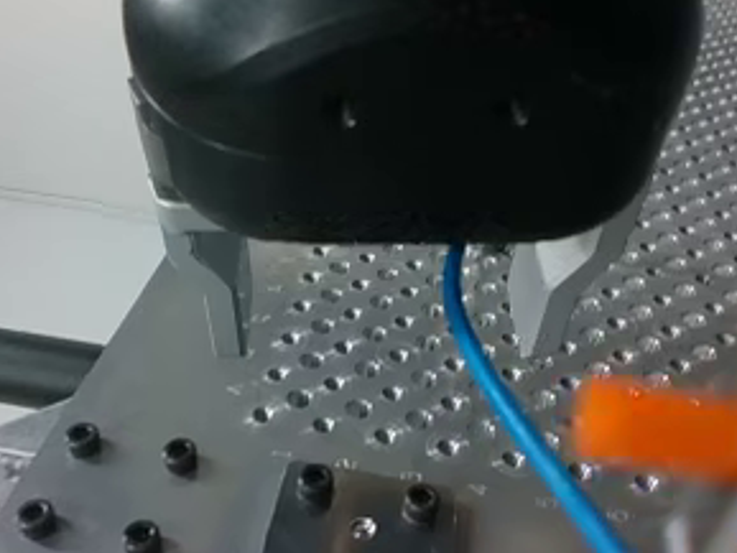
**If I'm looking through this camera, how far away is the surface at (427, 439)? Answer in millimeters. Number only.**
248

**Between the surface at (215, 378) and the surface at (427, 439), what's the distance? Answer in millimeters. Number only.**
75

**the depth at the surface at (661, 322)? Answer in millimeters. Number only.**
310

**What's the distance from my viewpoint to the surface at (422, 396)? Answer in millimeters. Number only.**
265

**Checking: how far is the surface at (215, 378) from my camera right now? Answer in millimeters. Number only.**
262

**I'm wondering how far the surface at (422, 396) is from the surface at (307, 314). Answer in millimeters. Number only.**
58

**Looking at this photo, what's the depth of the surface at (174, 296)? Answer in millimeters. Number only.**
296

